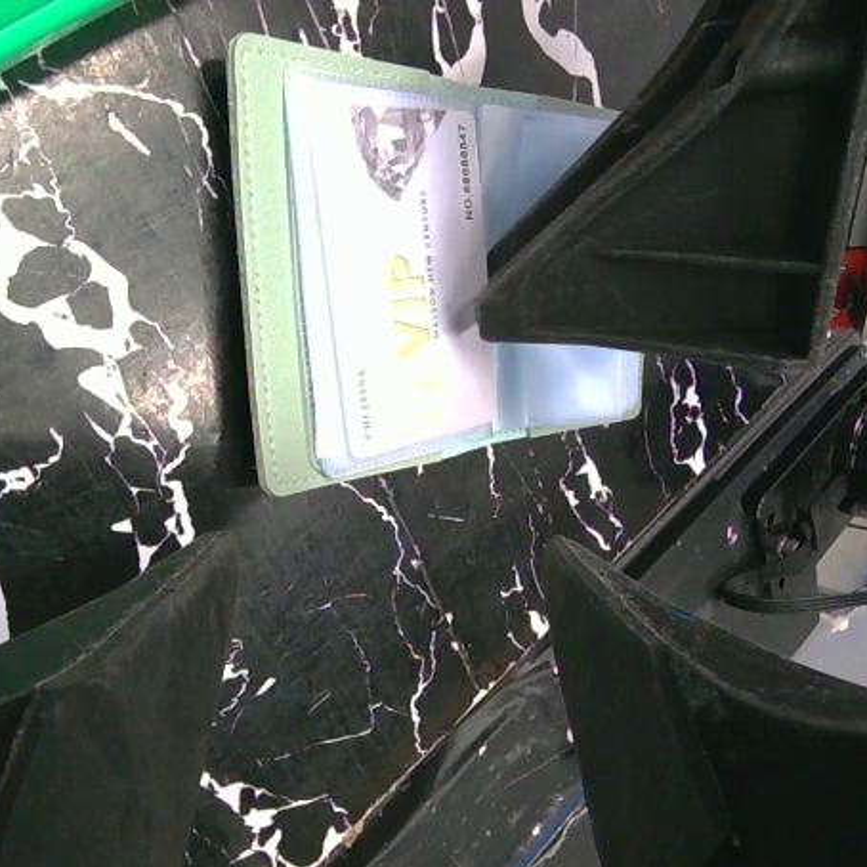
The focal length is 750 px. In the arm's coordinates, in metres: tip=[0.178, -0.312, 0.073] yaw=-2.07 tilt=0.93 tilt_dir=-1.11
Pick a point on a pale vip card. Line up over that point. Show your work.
Pale vip card: pixel (398, 176)
Going straight down, the gripper lands at: (254, 506)
Gap right in the picture ≈ 0.036 m
Gap up in the picture ≈ 0.085 m
Picture right, in the arm's axes = (cos(yaw), sin(yaw)) = (cos(-2.07), sin(-2.07)) = (-0.479, -0.878)
Picture up, in the arm's axes = (-sin(yaw), cos(yaw)) = (0.878, -0.479)
Move = gap right * picture right + gap up * picture up = 0.036 * (-0.479, -0.878) + 0.085 * (0.878, -0.479) = (0.057, -0.072) m
New position = tip + move = (0.178, -0.312) + (0.057, -0.072) = (0.235, -0.384) m
Length of the move = sqrt(0.057^2 + (-0.072)^2) = 0.092 m
Lined up before the move (within 0.02 m)? 0.092 >= 0.02, so no
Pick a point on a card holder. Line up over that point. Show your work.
Card holder: pixel (554, 390)
Going straight down, the gripper lands at: (254, 506)
Gap right in the picture ≈ 0.101 m
Gap up in the picture ≈ 0.029 m
Picture right, in the arm's axes = (cos(yaw), sin(yaw)) = (cos(-2.07), sin(-2.07)) = (-0.479, -0.878)
Picture up, in the arm's axes = (-sin(yaw), cos(yaw)) = (0.878, -0.479)
Move = gap right * picture right + gap up * picture up = 0.101 * (-0.479, -0.878) + 0.029 * (0.878, -0.479) = (-0.023, -0.103) m
New position = tip + move = (0.178, -0.312) + (-0.023, -0.103) = (0.155, -0.415) m
Length of the move = sqrt((-0.023)^2 + (-0.103)^2) = 0.106 m
Lined up before the move (within 0.02 m)? 0.106 >= 0.02, so no
